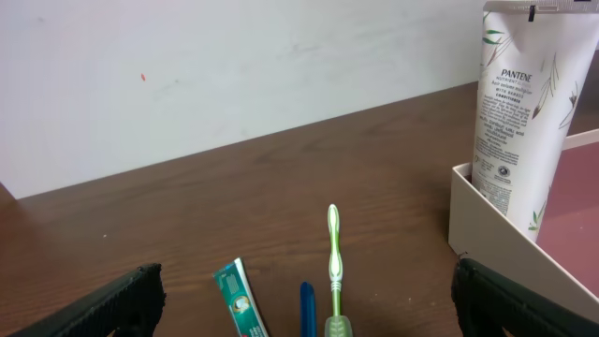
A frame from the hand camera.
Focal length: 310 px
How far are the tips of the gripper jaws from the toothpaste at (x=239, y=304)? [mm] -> 211 mm
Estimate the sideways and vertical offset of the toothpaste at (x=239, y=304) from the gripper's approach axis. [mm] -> left 57 mm, down 161 mm
